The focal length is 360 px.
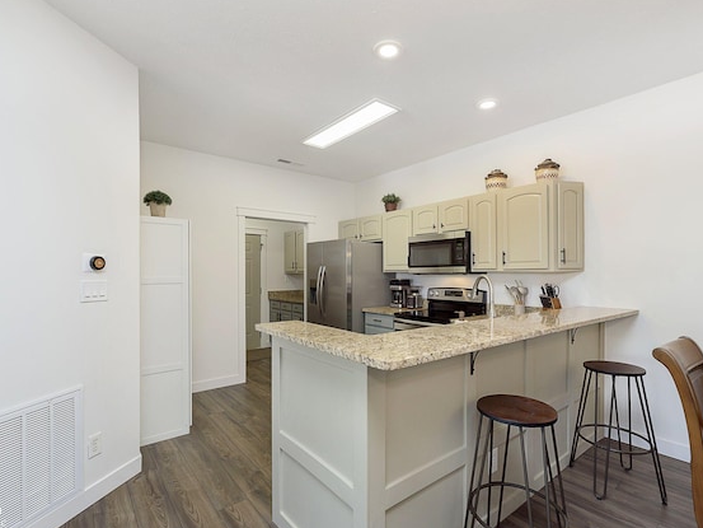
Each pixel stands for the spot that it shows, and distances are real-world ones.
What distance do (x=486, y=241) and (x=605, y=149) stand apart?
3.89 feet

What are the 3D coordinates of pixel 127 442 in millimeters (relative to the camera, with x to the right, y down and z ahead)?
(-1451, 1157, 2362)

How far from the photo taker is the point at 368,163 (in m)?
4.52

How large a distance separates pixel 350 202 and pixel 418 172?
134cm

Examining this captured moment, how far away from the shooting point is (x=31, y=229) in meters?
1.82

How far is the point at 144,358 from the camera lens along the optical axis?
110 inches

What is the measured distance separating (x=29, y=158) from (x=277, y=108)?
5.57 ft

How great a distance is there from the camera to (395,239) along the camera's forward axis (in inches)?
173

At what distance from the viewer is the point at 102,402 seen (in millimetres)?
2185

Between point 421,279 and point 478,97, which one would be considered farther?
point 421,279

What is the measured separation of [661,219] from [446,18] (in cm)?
214

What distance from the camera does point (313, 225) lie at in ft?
16.8

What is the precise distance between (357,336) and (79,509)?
188cm

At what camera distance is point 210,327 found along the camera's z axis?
4.16 metres

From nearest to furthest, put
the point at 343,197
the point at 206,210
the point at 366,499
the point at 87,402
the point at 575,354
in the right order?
the point at 366,499 < the point at 87,402 < the point at 575,354 < the point at 206,210 < the point at 343,197

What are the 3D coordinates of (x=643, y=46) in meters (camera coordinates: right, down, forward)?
(1.77, -1.32, 2.11)

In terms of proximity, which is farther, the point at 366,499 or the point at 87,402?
the point at 87,402

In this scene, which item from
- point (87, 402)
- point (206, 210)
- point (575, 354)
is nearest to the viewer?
point (87, 402)

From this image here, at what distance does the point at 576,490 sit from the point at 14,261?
11.0 feet

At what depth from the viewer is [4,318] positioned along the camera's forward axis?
1706 millimetres

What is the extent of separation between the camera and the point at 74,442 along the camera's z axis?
6.56ft

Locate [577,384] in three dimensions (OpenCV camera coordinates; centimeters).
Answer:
(168, 89, 259)

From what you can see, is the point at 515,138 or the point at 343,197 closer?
the point at 515,138
